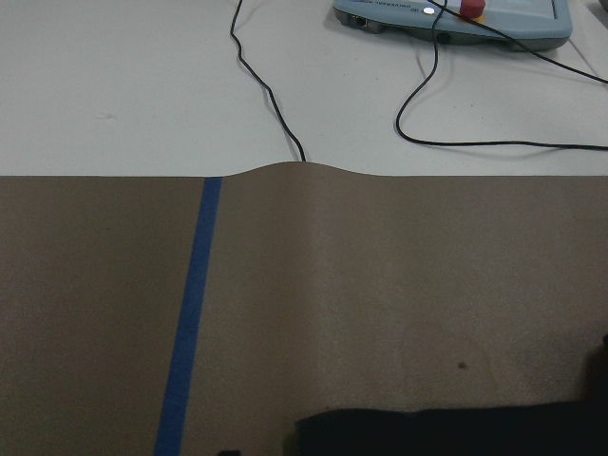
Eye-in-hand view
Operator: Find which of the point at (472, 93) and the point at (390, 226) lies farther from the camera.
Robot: The point at (472, 93) is further away.
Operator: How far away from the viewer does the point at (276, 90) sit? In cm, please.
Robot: Somewhere near 50.6 centimeters.
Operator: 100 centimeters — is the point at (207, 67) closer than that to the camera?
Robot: yes
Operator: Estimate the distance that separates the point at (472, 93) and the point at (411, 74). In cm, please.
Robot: I'd say 7.4 centimeters.
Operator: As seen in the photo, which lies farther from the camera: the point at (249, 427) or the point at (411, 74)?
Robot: I'd go with the point at (411, 74).
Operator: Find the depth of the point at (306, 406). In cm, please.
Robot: It's about 18.0 centimeters away.
